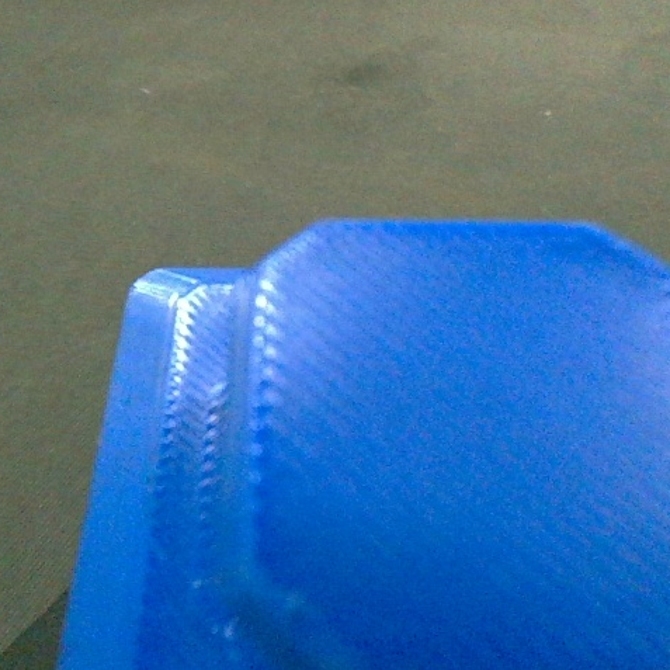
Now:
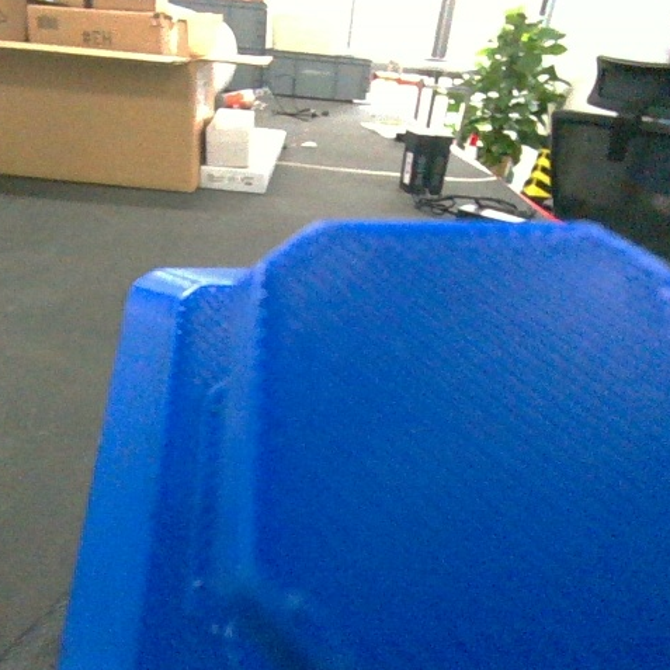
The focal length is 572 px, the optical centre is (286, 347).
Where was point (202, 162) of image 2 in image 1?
out of view
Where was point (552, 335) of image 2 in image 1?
moved
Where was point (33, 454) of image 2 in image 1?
hidden
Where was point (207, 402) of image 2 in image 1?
on the gripper
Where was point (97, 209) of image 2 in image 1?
out of view
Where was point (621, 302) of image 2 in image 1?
moved
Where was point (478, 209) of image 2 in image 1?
out of view
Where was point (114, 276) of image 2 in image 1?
[300, 43]
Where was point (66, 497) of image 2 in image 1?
hidden
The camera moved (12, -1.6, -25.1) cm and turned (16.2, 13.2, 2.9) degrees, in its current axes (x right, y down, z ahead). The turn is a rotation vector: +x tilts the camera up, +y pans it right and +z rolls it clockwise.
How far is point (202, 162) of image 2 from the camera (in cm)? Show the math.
Same point in image 1: out of view, so can't triangulate
Depth ~ 119.0 cm
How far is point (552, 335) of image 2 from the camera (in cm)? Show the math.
Same point in image 1: it moved, so can't triangulate
Depth ~ 6.2 cm
